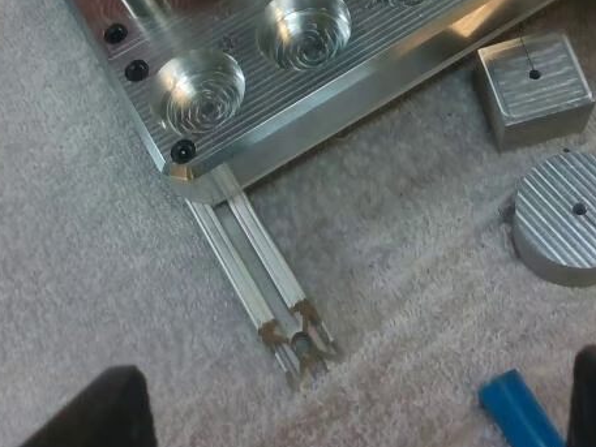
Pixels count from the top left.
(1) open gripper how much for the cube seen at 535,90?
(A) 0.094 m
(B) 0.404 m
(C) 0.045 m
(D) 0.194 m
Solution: C
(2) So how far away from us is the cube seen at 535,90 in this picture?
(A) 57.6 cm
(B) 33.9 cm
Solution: B
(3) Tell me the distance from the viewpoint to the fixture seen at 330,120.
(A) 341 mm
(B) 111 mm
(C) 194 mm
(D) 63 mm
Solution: A
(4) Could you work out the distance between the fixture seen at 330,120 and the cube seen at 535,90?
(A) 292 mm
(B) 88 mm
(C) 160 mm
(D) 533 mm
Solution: B
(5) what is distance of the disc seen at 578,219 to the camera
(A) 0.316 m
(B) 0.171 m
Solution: A
